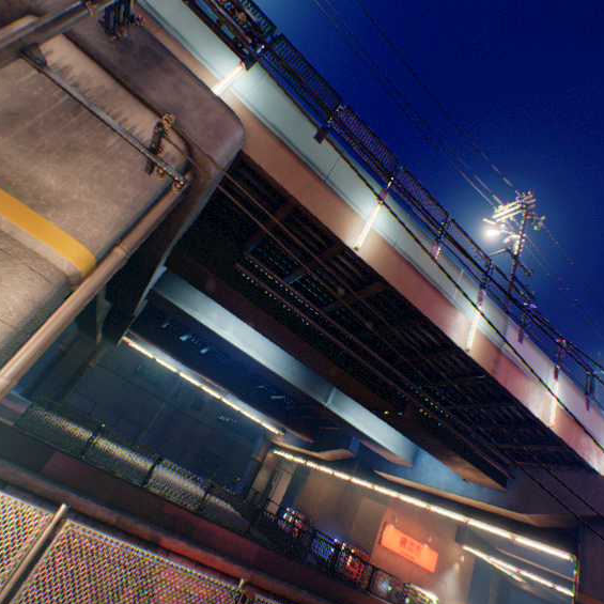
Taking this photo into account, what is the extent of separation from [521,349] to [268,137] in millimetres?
11263

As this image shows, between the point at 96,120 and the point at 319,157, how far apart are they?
17.5 feet

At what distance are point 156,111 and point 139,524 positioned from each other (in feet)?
44.1

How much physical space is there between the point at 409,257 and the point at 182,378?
41.5m

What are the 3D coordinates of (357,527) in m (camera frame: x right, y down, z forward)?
(4.71, 19.12, 28.61)

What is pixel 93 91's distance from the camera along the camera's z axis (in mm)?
5985

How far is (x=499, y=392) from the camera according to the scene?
1266 cm

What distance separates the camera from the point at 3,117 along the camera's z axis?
5.23 meters

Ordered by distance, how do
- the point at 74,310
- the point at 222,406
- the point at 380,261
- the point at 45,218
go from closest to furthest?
the point at 45,218, the point at 74,310, the point at 380,261, the point at 222,406

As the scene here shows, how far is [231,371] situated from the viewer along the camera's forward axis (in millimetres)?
27271

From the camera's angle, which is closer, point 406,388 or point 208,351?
point 406,388

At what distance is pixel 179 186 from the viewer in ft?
15.7

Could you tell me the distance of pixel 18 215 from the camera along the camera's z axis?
5054mm

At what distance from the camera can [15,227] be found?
5012mm

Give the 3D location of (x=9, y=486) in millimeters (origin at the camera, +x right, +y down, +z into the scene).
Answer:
(-9455, 5983, 10928)

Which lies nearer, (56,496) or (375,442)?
(56,496)

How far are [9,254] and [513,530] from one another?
68.8ft

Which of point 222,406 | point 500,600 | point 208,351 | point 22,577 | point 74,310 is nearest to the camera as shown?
point 74,310

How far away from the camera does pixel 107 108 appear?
6.04m

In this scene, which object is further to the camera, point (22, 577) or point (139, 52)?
point (22, 577)

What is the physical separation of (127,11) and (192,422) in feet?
153

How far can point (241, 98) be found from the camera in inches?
334

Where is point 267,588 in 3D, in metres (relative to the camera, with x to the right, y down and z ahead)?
(-1.42, 11.98, 14.07)
